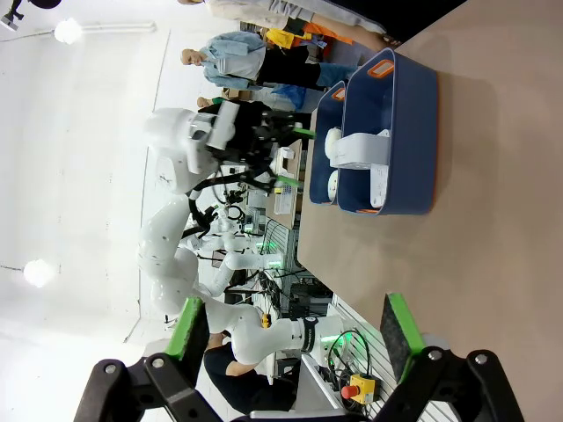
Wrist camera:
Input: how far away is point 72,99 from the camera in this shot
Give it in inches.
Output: 170.0 inches
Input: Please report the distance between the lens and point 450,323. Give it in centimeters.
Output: 39.6 centimeters
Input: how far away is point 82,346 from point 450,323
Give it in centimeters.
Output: 483.8 centimeters
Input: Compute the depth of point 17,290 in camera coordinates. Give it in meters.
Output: 4.155 meters
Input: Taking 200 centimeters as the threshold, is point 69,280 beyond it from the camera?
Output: Yes
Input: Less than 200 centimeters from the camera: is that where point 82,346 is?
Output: No
